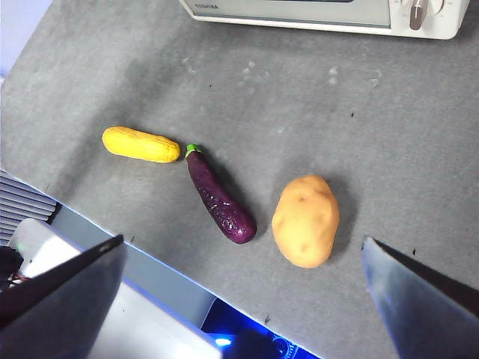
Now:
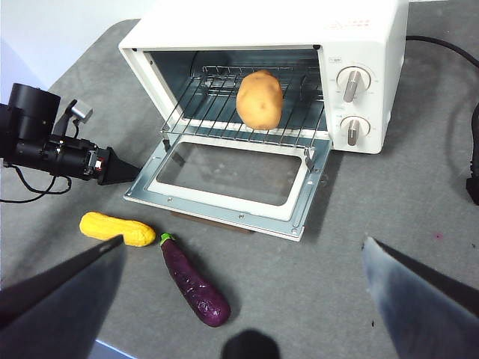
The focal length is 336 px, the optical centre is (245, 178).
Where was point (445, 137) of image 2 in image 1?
out of view
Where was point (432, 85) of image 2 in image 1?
out of view
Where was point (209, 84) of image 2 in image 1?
out of view
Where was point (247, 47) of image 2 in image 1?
out of view
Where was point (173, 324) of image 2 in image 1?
[201, 237]
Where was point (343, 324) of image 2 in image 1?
hidden
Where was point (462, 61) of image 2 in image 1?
out of view
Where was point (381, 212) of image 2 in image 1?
[444, 119]
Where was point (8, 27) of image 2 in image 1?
out of view
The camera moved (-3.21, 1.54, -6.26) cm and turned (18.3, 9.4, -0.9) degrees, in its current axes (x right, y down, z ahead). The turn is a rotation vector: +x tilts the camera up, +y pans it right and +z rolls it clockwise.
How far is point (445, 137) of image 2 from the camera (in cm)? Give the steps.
Match in image 1: out of view, so can't triangulate
Depth by eye ≈ 48.4 cm
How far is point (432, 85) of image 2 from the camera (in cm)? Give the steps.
Match in image 1: out of view, so can't triangulate
Depth by eye ≈ 54.8 cm
